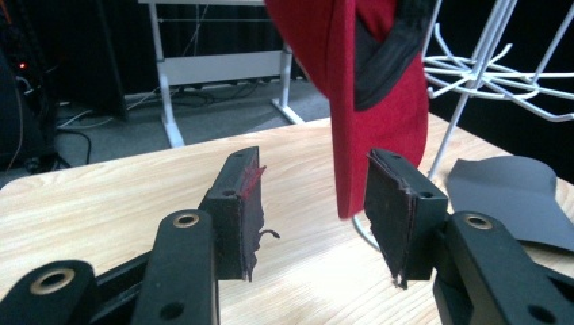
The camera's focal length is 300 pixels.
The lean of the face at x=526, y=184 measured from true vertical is 49°.
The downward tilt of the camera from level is 34°.
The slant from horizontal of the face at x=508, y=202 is 23°.
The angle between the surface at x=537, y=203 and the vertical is 80°.
